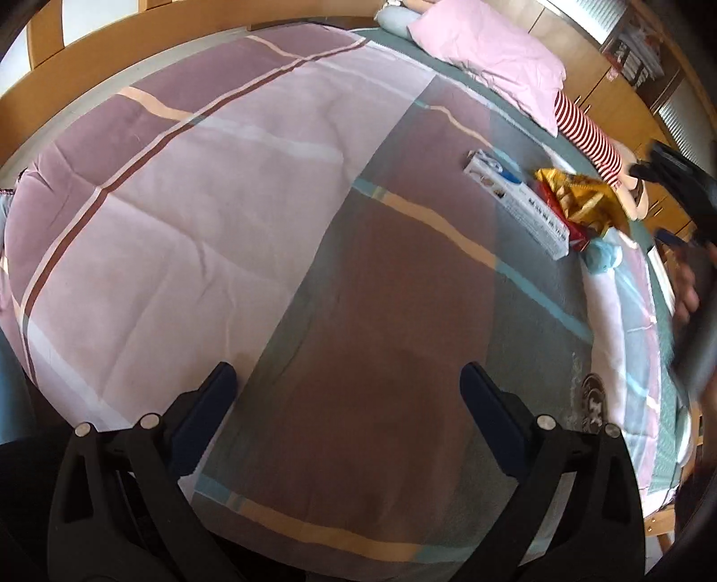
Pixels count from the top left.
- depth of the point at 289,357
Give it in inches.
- 4.8 inches
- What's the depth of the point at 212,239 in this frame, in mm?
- 135 millimetres
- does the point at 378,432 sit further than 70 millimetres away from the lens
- Yep
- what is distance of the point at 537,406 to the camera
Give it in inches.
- 5.8 inches
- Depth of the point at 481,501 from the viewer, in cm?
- 11.2 centimetres
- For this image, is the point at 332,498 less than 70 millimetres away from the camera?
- Nope
